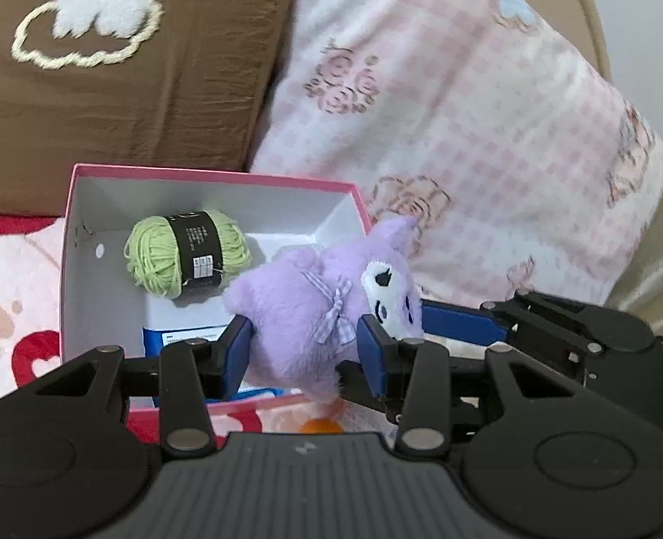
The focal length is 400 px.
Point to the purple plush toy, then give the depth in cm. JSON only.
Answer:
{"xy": [309, 307], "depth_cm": 15.2}

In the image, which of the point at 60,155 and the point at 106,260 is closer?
the point at 60,155

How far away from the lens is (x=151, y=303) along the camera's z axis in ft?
1.19

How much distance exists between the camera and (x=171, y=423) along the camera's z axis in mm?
65

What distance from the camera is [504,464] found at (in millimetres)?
54

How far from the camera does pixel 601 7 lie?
348 millimetres

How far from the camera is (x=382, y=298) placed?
17.2 cm

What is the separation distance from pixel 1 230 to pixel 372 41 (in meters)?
0.41

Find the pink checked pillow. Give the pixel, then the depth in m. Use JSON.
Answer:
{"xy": [486, 113], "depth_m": 0.381}

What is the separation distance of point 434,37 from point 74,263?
38.3 cm

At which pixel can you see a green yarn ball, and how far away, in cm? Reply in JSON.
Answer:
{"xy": [186, 254], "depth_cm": 33.2}

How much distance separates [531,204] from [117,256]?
48.4 cm

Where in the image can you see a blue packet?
(170, 336)

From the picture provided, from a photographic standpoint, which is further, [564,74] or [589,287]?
[589,287]

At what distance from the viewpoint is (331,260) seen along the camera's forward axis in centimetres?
17.2

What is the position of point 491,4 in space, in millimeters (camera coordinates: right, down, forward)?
(161, -250, 303)

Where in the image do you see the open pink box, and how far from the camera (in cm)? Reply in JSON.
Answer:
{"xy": [213, 178], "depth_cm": 33.9}

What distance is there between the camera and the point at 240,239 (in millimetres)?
373

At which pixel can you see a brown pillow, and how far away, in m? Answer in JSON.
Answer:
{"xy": [57, 60], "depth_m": 0.254}

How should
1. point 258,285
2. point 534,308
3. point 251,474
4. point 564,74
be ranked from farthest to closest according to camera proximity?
point 564,74, point 534,308, point 258,285, point 251,474

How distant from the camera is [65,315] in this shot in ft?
0.78

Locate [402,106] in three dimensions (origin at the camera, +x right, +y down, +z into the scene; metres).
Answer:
(0.072, -0.158, 0.367)

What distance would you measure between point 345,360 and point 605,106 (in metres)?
0.47
